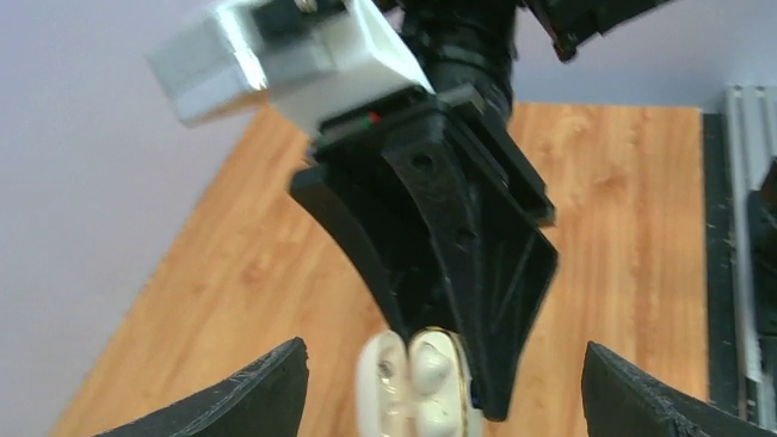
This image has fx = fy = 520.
The left/right gap between the gripper fingers and the white charging case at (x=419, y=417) measures 1.0 cm left.
Moving straight along its axis, the tool tip reaches the level of the white charging case after 0.6 cm.
